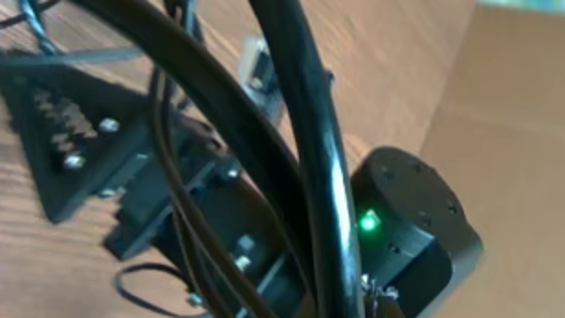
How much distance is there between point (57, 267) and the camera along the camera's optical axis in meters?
0.525

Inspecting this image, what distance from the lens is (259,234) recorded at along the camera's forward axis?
0.299m

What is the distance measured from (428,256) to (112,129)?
14.6cm

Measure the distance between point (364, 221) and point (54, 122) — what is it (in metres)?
0.141

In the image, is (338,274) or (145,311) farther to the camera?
(145,311)

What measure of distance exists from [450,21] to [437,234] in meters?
0.799

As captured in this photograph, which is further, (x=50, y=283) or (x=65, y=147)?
(x=50, y=283)

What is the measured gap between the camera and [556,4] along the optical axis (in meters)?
0.950

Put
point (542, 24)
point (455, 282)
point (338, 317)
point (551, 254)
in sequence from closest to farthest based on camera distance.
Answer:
point (338, 317), point (455, 282), point (551, 254), point (542, 24)

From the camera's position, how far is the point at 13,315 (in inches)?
19.97

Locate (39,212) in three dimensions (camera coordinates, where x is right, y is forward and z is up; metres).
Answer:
(-0.186, 0.496, -0.040)

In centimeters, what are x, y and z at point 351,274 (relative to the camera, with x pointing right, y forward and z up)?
(0.9, 7.7, -1.5)

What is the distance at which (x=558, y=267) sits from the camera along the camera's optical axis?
33.86 inches

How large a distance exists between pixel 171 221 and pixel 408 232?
0.353 feet

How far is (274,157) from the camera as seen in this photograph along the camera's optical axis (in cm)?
8.6

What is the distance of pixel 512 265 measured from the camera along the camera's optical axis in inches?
35.21

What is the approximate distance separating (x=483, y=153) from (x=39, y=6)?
737 millimetres

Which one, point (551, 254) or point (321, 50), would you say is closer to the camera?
point (321, 50)

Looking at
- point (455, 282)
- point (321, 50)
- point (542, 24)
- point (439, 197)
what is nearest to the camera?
point (455, 282)

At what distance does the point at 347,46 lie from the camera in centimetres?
76.1

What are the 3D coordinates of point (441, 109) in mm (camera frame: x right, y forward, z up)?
(281, 1024, 87)

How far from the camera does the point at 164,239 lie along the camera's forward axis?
295mm

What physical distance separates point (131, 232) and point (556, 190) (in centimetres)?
78.6
